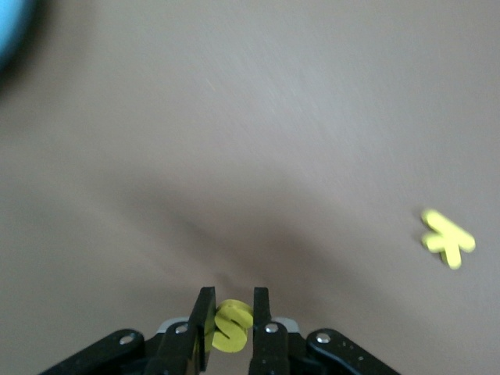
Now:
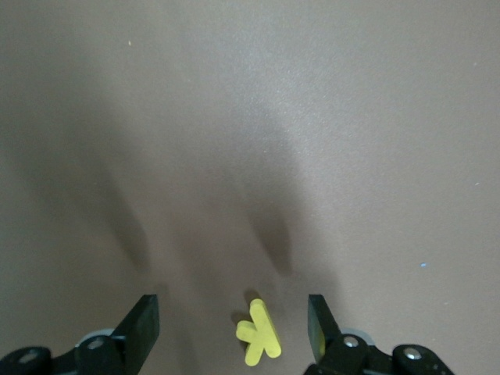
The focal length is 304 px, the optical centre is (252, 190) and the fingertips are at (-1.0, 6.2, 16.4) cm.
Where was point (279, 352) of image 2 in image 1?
[474, 241]
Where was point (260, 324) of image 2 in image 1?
[443, 227]
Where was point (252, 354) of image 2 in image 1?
[451, 254]
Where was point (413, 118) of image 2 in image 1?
out of view
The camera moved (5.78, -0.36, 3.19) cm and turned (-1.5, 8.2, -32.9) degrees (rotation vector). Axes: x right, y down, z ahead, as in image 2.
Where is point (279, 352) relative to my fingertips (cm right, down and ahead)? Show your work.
Same point in image 1: (474, 241)
Lens distortion: small
Without the rotation = (474, 241) rotated by (1.5, -8.2, 32.9) degrees = (360, 321)
Shift in x = 360 - 279 = 81 px
Pixels from centre = 360 - 252 = 108 px
Depth = (focal length * move right - pixels from centre * move ahead) / shift = (304 * 5.78 - 108 * 3.19) / 81 = (1757.12 - 344.52) / 81 = 1412.6 / 81 = 17.4 cm
Right of the camera = (x - centre x) * depth / focal length = (279 - 252) * 17.4 / 304 = 1.5 cm
Down from the camera = (y - centre y) * depth / focal length = (352 - 190) * 17.4 / 304 = 9.3 cm
From the fingertips = (right, down, depth) - fingertips = (1.5, 9.3, 17.4) - (-1.0, 6.2, 16.4) = (2.5, 3.1, 1.0) cm
Between the fingers? no
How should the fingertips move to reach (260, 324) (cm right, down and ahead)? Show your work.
Same point in image 1: (443, 227)
Lens distortion: small
Without the rotation = (443, 227) rotated by (1.5, -8.2, 32.9) degrees = (344, 296)
Shift in x = 344 - 260 = 84 px
Pixels from centre = 344 - 252 = 92 px
Depth = (focal length * move right - pixels from centre * move ahead) / shift = (304 * 5.78 - 92 * 3.19) / 84 = (1757.12 - 293.48) / 84 = 1463.64 / 84 = 17.4 cm
Right of the camera = (x - centre x) * depth / focal length = (260 - 252) * 17.4 / 304 = 0.5 cm
Down from the camera = (y - centre y) * depth / focal length = (324 - 190) * 17.4 / 304 = 7.7 cm
From the fingertips = (right, down, depth) - fingertips = (0.5, 7.7, 17.4) - (-1.0, 6.2, 16.4) = (1.5, 1.5, 1.0) cm
Between the fingers? maybe
